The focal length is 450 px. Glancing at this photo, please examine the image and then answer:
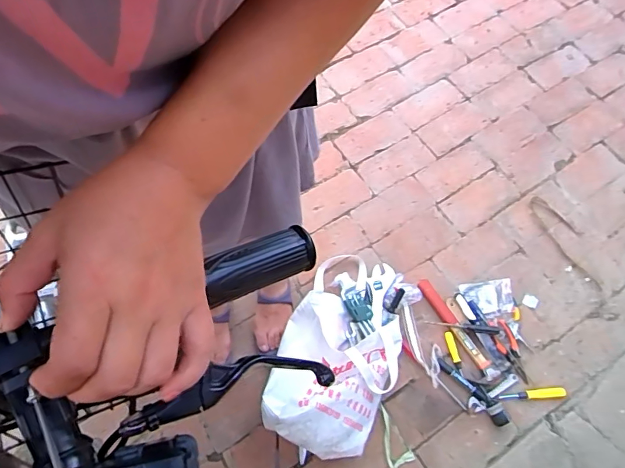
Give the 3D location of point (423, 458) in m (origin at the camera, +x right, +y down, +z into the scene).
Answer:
(0.266, 0.539, 1.074)

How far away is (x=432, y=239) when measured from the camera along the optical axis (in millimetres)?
1312

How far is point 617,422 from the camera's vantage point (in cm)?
109.4

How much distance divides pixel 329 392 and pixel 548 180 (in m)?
1.014

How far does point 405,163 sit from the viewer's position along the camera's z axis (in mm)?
1436

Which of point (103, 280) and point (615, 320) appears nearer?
point (103, 280)

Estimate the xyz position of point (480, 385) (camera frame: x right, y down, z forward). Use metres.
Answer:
(0.424, 0.383, 1.131)

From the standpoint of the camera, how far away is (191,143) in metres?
0.245

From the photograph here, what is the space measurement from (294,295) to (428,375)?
1.313 ft

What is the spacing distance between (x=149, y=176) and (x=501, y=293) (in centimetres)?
114.3

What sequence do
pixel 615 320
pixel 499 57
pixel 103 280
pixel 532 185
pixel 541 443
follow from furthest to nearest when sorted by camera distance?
1. pixel 499 57
2. pixel 532 185
3. pixel 615 320
4. pixel 541 443
5. pixel 103 280

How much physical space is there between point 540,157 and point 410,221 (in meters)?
0.532

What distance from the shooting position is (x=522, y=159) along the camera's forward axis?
146.3 cm

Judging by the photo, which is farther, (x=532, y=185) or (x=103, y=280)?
(x=532, y=185)

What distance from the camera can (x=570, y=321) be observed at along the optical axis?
1.228 meters

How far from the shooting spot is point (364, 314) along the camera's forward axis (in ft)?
3.775

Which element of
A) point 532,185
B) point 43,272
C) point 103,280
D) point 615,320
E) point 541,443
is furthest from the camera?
point 532,185

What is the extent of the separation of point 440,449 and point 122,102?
3.656 feet

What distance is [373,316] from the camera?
115.6cm

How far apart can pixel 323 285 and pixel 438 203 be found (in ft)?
1.506

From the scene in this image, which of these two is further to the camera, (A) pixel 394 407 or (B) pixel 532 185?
(B) pixel 532 185

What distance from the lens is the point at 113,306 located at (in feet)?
0.694

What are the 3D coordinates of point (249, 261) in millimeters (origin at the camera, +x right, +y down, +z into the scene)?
(-44, 19, 317)
